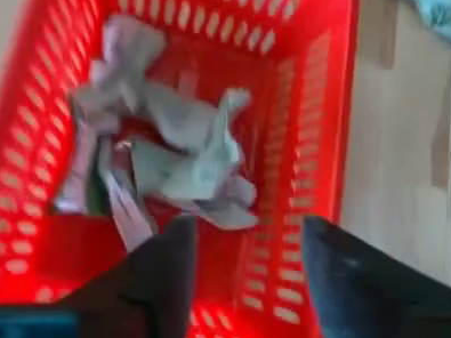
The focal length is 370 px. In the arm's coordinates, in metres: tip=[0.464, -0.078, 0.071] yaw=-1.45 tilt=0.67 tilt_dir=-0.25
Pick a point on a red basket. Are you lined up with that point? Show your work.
Red basket: pixel (255, 16)
Where the gripper would land if lowered straight down: (206, 245)
Offset right in the picture ≈ 0.014 m
Offset up in the picture ≈ 0.100 m
Picture right, in the arm's axes = (cos(yaw), sin(yaw)) = (cos(-1.45), sin(-1.45)) = (0.121, -0.993)
Picture up, in the arm's axes = (-sin(yaw), cos(yaw)) = (0.993, 0.121)
Move = offset right × picture right + offset up × picture up = 0.014 × (0.121, -0.993) + 0.100 × (0.993, 0.121) = (0.101, -0.002) m
New position = tip + move = (0.464, -0.078) + (0.101, -0.002) = (0.565, -0.080) m
Length of the move = √(0.101² + (-0.002)²) = 0.101 m
Lined up (within 0.02 m)? 0.101 ≥ 0.02, so no
